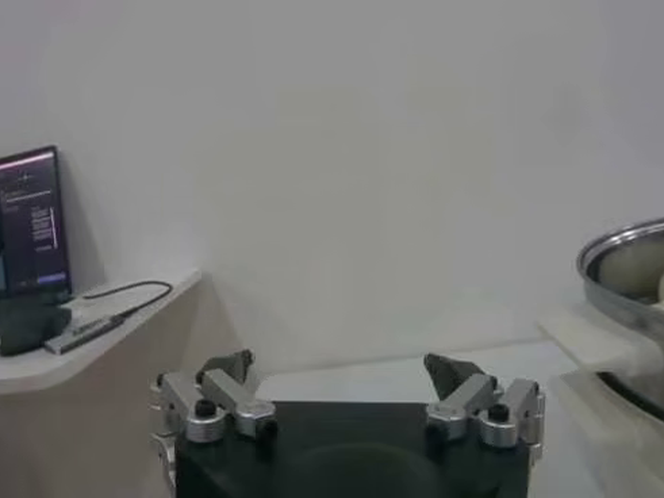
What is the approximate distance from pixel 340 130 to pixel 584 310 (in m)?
0.456

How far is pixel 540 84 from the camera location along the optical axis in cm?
63.2

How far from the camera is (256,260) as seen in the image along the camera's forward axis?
745 mm

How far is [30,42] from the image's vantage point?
74.0 cm

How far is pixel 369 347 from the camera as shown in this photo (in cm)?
73.9

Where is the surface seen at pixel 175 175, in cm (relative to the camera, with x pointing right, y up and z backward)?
(-26.4, 12.3, -74.0)

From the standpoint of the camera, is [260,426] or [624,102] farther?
[624,102]

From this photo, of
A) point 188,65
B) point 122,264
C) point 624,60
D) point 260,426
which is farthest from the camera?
point 122,264

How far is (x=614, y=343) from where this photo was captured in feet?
0.931

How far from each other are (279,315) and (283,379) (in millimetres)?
105

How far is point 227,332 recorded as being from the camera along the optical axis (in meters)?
0.775

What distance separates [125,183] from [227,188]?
187mm

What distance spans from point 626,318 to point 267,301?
55.4 cm

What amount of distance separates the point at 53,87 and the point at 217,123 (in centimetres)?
30.4

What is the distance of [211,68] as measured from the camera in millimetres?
700

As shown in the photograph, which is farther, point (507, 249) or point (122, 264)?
point (122, 264)

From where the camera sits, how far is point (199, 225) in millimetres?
749

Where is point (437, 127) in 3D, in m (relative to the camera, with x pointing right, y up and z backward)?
(0.156, 0.179, -0.663)

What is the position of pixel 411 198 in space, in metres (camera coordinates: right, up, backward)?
(0.122, 0.078, -0.687)

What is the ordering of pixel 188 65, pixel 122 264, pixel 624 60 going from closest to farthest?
pixel 624 60
pixel 188 65
pixel 122 264

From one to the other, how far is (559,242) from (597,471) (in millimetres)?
331

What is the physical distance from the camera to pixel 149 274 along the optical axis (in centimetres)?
77.6

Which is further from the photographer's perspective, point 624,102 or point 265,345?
point 265,345
